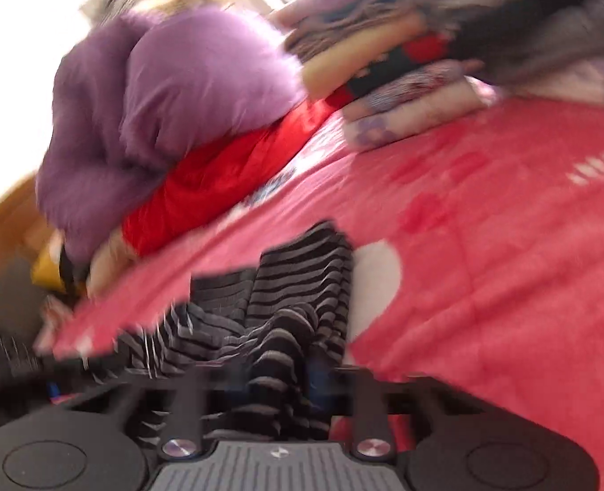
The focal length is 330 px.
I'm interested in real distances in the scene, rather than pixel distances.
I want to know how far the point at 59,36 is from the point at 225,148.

roughly 1788 millimeters

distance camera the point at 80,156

roughly 733 millimeters

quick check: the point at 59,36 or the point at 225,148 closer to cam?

the point at 225,148

